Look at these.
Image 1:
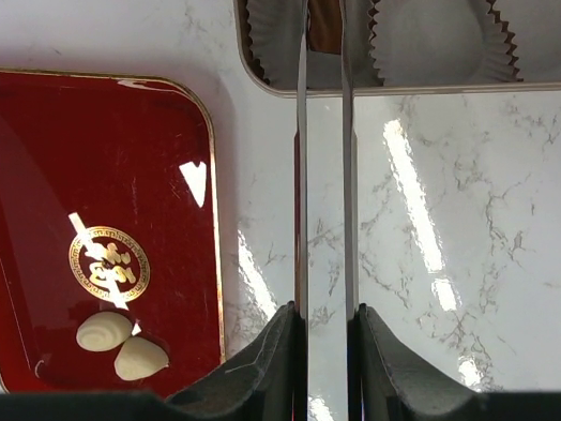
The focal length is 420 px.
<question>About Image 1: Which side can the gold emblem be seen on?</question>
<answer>left</answer>
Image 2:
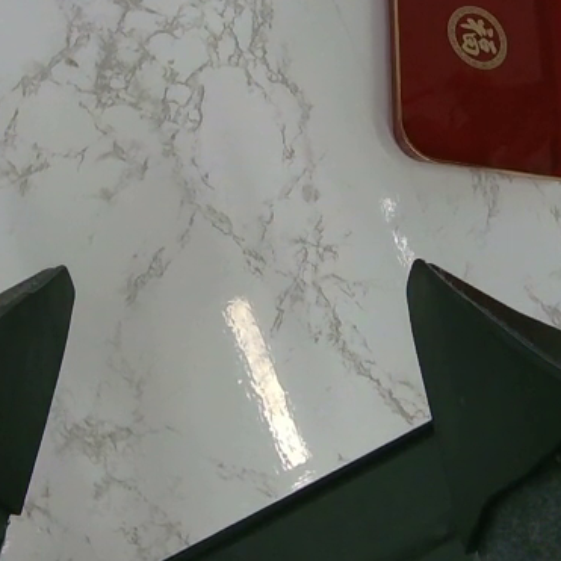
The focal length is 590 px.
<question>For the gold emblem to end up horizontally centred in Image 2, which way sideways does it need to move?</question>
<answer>left</answer>
